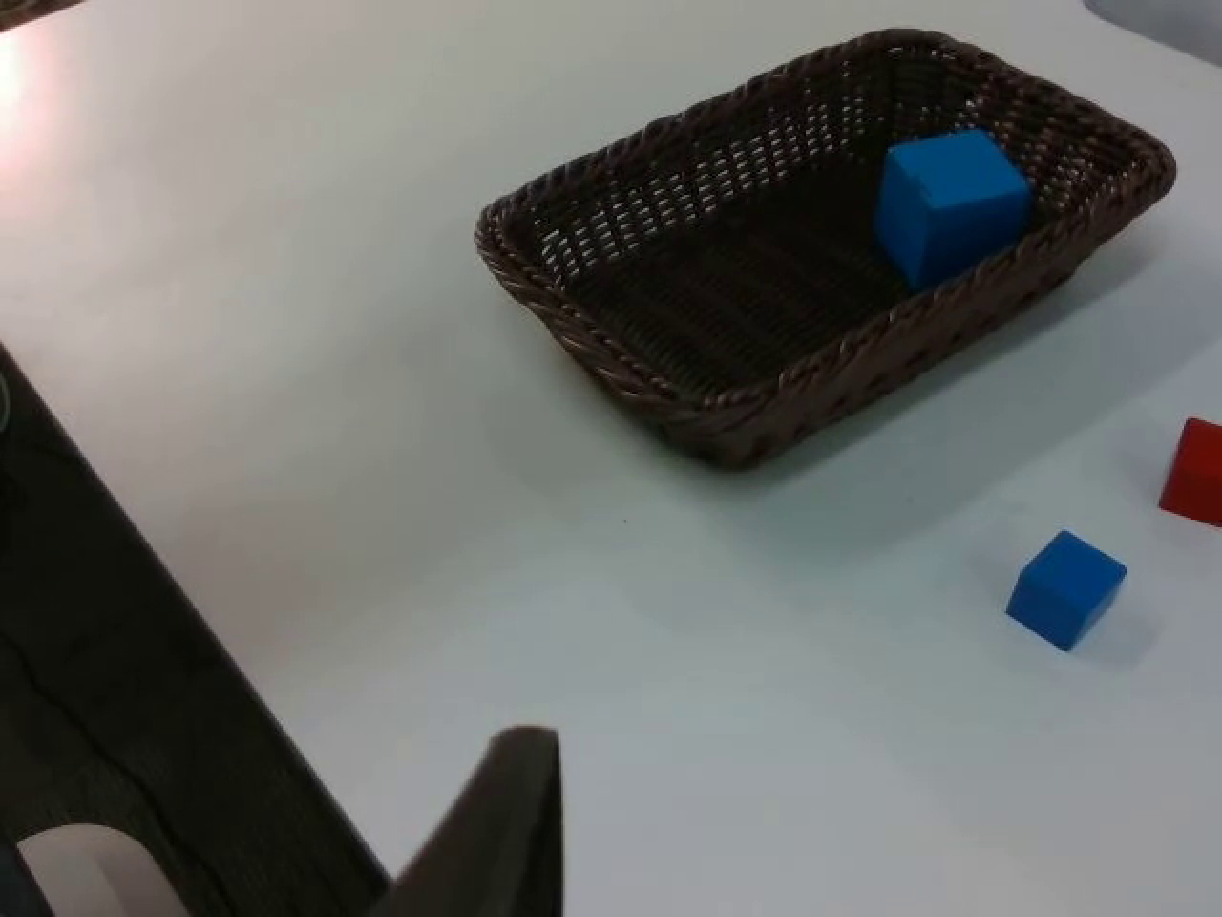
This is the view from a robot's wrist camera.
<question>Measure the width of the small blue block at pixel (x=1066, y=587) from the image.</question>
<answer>0.031 m</answer>
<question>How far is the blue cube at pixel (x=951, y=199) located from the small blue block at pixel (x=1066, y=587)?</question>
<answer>0.195 m</answer>
